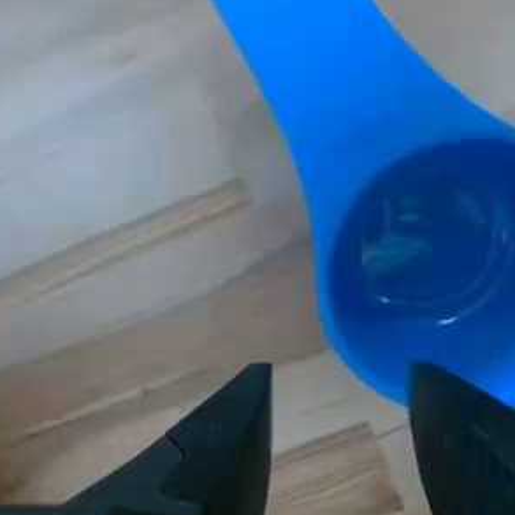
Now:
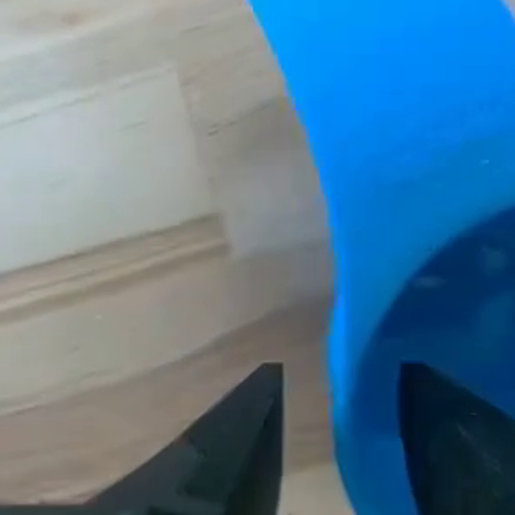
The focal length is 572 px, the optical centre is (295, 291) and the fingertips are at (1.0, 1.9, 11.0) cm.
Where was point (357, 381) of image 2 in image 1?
[334, 296]
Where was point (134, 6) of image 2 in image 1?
[163, 44]
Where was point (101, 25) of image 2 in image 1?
[145, 60]
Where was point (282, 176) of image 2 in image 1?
[278, 149]
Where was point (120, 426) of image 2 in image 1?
[193, 331]
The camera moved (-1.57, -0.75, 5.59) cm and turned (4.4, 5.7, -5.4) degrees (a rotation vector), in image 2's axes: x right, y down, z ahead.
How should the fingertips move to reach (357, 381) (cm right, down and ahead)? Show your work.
In image 1: (334, 296)
Lens distortion: small
With the camera's turn undone = (334, 296) rotated by (-4.4, -5.7, 5.4) degrees = (274, 341)
Shift in x = 274 - 357 = -83 px
Pixels from centre = 274 - 295 = -21 px
Depth = (focal length * move right - pixels from centre * move ahead) / shift = (572 * (-1.57) - (-21) * 5.59) / (-83) = (-898.04 - (-117.39)) / (-83) = -780.65 / (-83) = 9.4 cm
Right of the camera = (x - centre x) * depth / focal length = (357 - 295) * 9.4 / 572 = 1.0 cm
Down from the camera = (y - centre y) * depth / focal length = (381 - 291) * 9.4 / 572 = 1.5 cm
Offset = (right, down, depth) - fingertips = (1.0, 1.5, 9.4) - (1.0, 1.9, 11.0) = (0.0, -0.4, -1.6) cm
Would closing now pinch that exact spot? yes
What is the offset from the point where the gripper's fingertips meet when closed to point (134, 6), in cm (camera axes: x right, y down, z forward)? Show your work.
In image 1: (163, 44)
Lens distortion: small
With the camera's turn undone = (163, 44) rotated by (-4.4, -5.7, 5.4) degrees = (129, 75)
Shift in y = 75 - 6 = 69 px
Pixels from centre = 75 - 291 = -216 px
Depth = (focal length * move down - pixels from centre * move ahead) / shift = (572 * (-0.75) - (-216) * 5.59) / 69 = (-429 - (-1207.44)) / 69 = 778.44 / 69 = 11.3 cm
Right of the camera = (x - centre x) * depth / focal length = (134 - 295) * 11.3 / 572 = -3.2 cm
Down from the camera = (y - centre y) * depth / focal length = (6 - 291) * 11.3 / 572 = -5.6 cm
Offset = (right, down, depth) - fingertips = (-3.2, -5.6, 11.3) - (1.0, 1.9, 11.0) = (-4.2, -7.5, 0.3) cm
Would closing now pinch that exact spot? no
